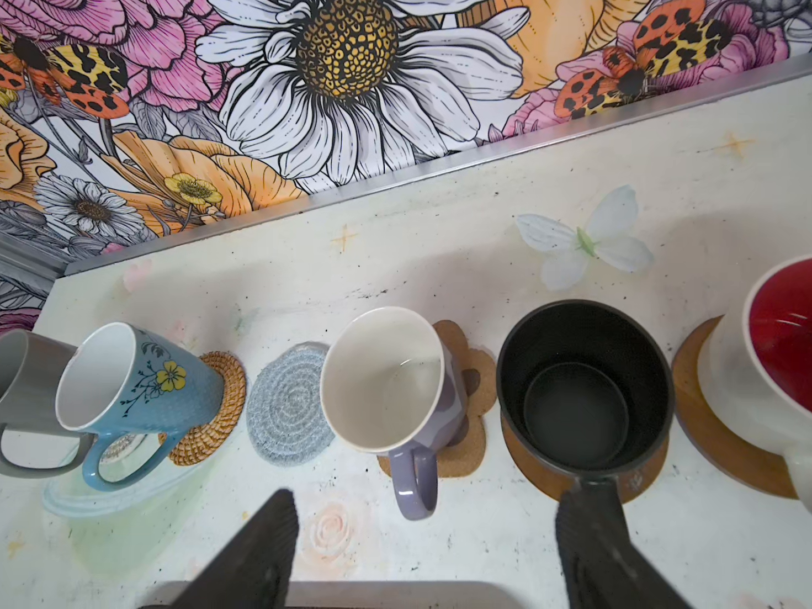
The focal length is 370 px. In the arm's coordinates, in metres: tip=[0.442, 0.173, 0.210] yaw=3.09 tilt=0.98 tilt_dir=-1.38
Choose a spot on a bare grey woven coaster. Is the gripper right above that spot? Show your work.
Bare grey woven coaster: pixel (291, 433)
Where the gripper would land: (517, 502)
Gap right in the image ≈ -0.196 m
Gap up in the image ≈ 0.053 m
Image right, in the arm's axes = (cos(yaw), sin(yaw)) = (cos(3.09), sin(3.09)) = (-0.999, 0.052)
Image up, in the arm's axes = (-sin(yaw), cos(yaw)) = (-0.052, -0.999)
Move = gap right · image right + gap up · image up = -0.196 · (-0.999, 0.052) + 0.053 · (-0.052, -0.999) = (0.193, -0.063) m
Target = tip + move = (0.442, 0.173) + (0.193, -0.063) = (0.635, 0.110) m
Length of the move = √(0.193² + (-0.063)²) = 0.203 m
Lined up (within 0.02 m)? 0.203 ≥ 0.02, so no
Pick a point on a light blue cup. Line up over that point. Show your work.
Light blue cup: pixel (136, 384)
Where the gripper would land: (517, 502)
Gap right in the image ≈ -0.271 m
Gap up in the image ≈ 0.078 m
Image right, in the arm's axes = (cos(yaw), sin(yaw)) = (cos(3.09), sin(3.09)) = (-0.999, 0.052)
Image up, in the arm's axes = (-sin(yaw), cos(yaw)) = (-0.052, -0.999)
Move = gap right · image right + gap up · image up = -0.271 · (-0.999, 0.052) + 0.078 · (-0.052, -0.999) = (0.267, -0.092) m
Target = tip + move = (0.442, 0.173) + (0.267, -0.092) = (0.709, 0.081) m
Length of the move = √(0.267² + (-0.092)²) = 0.282 m
Lined up to begin with (within 0.02 m)? 0.282 ≥ 0.02, so no
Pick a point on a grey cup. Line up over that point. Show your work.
Grey cup: pixel (19, 409)
Where the gripper would land: (517, 502)
Gap right in the image ≈ -0.401 m
Gap up in the image ≈ 0.067 m
Image right, in the arm's axes = (cos(yaw), sin(yaw)) = (cos(3.09), sin(3.09)) = (-0.999, 0.052)
Image up, in the arm's axes = (-sin(yaw), cos(yaw)) = (-0.052, -0.999)
Move = gap right · image right + gap up · image up = -0.401 · (-0.999, 0.052) + 0.067 · (-0.052, -0.999) = (0.397, -0.088) m
Target = tip + move = (0.442, 0.173) + (0.397, -0.088) = (0.839, 0.085) m
Length of the move = √(0.397² + (-0.088)²) = 0.407 m
Lined up to begin with (within 0.02 m)? 0.407 ≥ 0.02, so no
